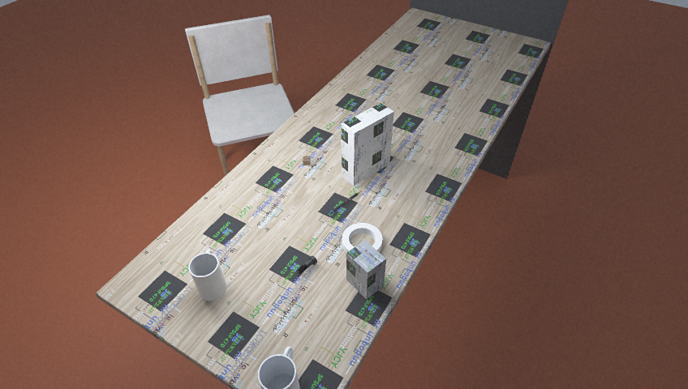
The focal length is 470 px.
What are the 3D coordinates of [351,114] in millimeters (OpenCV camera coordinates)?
(29, -299, 1748)

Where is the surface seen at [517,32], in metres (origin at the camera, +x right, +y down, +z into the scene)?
(0.798, -0.750, 2.150)

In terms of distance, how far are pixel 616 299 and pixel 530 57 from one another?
118.8 cm

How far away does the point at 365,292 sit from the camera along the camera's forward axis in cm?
118.9

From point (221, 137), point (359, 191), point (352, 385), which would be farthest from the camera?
point (221, 137)

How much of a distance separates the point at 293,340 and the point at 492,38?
1.665 meters

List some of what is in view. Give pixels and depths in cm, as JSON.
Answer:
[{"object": "box", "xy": [366, 143], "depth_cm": 140.2}, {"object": "mug", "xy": [211, 282], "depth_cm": 115.5}]

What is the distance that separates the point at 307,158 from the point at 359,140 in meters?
0.247

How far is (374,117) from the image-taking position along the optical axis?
4.531 ft

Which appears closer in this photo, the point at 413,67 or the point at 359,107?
the point at 359,107

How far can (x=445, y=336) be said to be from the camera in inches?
80.85

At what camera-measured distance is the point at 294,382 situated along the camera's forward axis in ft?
3.192

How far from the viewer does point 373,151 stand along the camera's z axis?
145.3 centimetres

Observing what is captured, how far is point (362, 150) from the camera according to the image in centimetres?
140.8

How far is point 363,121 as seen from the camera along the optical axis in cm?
136.8

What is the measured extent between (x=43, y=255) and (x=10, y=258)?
16.2cm

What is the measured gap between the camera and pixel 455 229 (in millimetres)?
2467

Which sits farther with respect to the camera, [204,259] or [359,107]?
[359,107]
